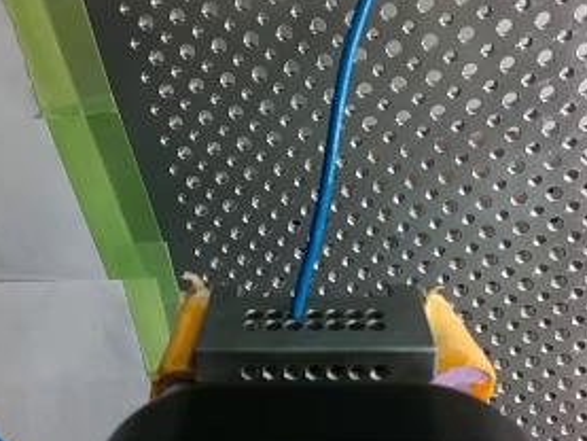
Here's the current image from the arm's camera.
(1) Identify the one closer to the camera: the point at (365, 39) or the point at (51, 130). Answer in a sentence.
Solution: Comparing how far the point at (365, 39) and the point at (51, 130) are from the camera, the nearer is the point at (365, 39).
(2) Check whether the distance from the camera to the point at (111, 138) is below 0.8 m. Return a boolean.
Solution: true
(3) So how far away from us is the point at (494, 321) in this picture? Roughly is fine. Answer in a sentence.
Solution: The camera is separated from the point at (494, 321) by 0.42 m.
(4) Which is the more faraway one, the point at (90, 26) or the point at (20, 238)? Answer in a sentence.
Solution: Looking at the point at (90, 26) and the point at (20, 238), the one further back is the point at (20, 238).
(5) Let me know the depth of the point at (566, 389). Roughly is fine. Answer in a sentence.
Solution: Judging by eye, the point at (566, 389) is 0.43 m from the camera.
